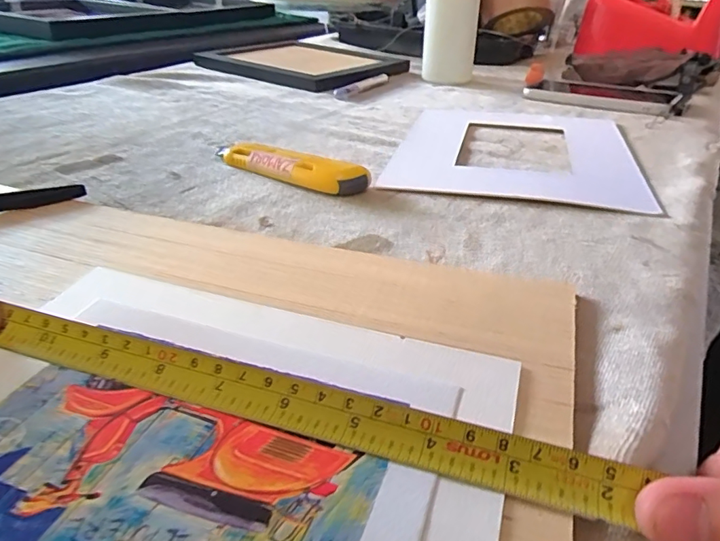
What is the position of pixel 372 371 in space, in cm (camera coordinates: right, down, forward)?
(0.5, 3.8, 18.8)

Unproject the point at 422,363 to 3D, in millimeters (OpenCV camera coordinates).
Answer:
(24, 35, 191)

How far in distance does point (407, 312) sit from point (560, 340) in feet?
0.21

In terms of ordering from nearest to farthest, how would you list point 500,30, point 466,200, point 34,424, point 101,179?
point 34,424 < point 466,200 < point 101,179 < point 500,30

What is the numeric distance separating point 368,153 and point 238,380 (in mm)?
286

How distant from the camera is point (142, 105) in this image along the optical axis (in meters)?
0.55

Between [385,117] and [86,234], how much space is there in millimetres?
322

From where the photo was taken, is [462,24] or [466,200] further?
[462,24]

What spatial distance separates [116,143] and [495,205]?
0.34 m

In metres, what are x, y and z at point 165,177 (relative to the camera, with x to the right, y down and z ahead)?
(-0.150, -0.071, 0.386)

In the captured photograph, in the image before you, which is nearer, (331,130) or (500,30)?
(331,130)

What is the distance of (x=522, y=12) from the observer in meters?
0.86

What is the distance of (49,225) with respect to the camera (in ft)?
0.99

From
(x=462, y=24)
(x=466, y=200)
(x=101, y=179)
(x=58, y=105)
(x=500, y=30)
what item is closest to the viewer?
(x=466, y=200)

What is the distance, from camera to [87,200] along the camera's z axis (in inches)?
13.52

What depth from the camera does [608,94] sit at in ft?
2.13

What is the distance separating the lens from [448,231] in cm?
30.3

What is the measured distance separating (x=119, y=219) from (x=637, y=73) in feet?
2.06

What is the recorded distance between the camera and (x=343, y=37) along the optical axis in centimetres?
94.9

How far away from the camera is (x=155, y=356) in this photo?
7.40 inches

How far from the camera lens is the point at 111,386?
182mm

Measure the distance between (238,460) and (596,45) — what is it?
884 millimetres

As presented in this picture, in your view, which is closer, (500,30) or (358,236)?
(358,236)
